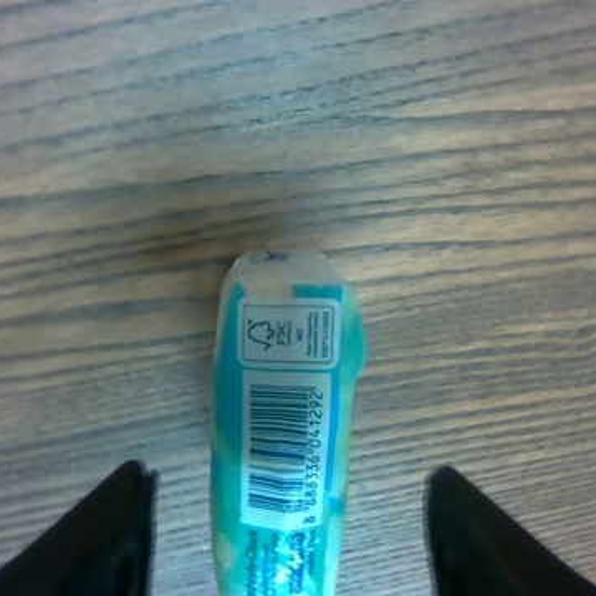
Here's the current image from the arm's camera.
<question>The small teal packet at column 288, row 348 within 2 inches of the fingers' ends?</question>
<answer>Yes</answer>
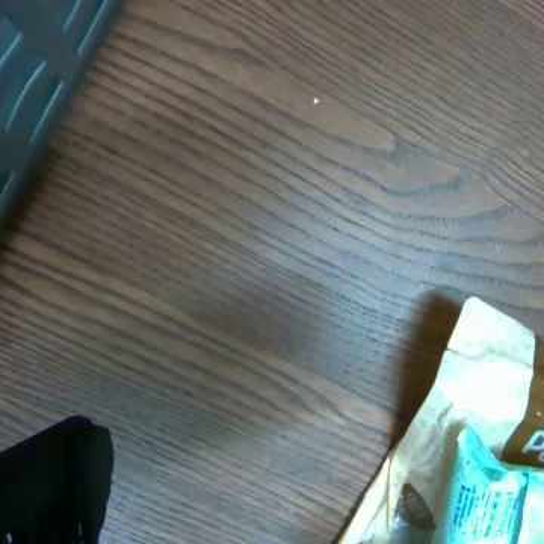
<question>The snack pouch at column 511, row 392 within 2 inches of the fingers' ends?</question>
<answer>No</answer>
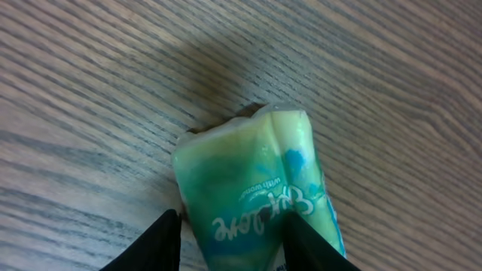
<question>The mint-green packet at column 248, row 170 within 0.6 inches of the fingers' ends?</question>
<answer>No</answer>
